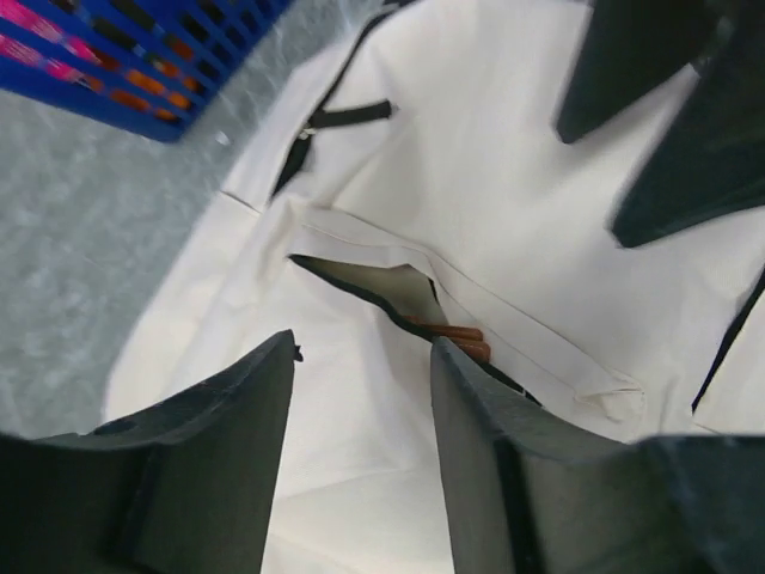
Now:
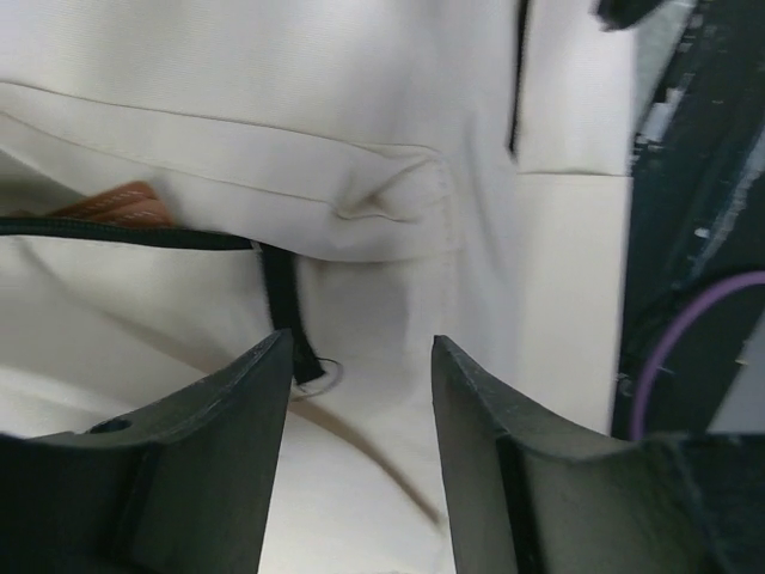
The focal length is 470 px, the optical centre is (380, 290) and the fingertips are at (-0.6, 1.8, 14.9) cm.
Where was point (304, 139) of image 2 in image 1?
[563, 342]
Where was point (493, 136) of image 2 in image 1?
[684, 394]
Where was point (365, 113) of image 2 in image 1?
[610, 348]
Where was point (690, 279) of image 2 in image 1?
out of view
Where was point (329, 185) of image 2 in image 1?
[576, 379]
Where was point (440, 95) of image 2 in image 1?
[660, 357]
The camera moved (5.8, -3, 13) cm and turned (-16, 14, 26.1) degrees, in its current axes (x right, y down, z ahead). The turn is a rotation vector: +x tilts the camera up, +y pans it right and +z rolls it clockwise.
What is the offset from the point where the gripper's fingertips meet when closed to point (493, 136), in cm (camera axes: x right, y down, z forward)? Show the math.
Same point in image 1: (684, 394)
Lens distortion: small, but the point shifts too little to triangulate reliably
Estimated depth ≈ 17.0 cm
Right of the camera = (x − centre x) × depth ÷ focal length = (493 − 380) × 17.0 ÷ 470 = 4.1 cm
Down from the camera = (y − centre y) × depth ÷ focal length = (136 − 290) × 17.0 ÷ 470 = -5.6 cm
Offset = (right, down, depth) − fingertips = (4.1, -5.6, 17.0) − (-0.6, 1.8, 14.9) = (4.7, -7.4, 2.1) cm
Is that point where the fingertips would close? no
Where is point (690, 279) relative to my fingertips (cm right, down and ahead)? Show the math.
Same point in image 1: out of view, so can't triangulate
Estimated depth ≈ 25.0 cm
Right of the camera ≈ 16.7 cm
Down from the camera ≈ -0.6 cm
Offset = (right, down, depth) − fingertips = (16.7, -0.6, 25.0) − (-0.6, 1.8, 14.9) = (17.3, -2.4, 10.1) cm
Is that point where the fingertips would close? no
